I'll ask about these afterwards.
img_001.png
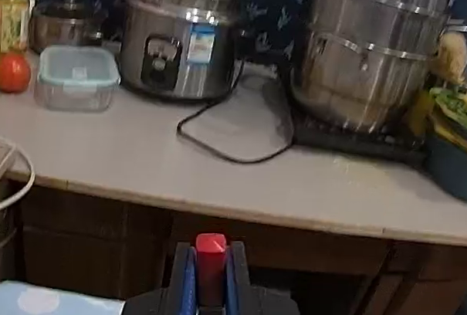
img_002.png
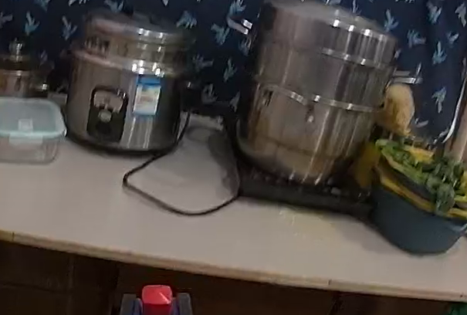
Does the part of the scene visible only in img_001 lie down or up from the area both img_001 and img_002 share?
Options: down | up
down
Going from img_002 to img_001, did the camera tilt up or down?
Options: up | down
down
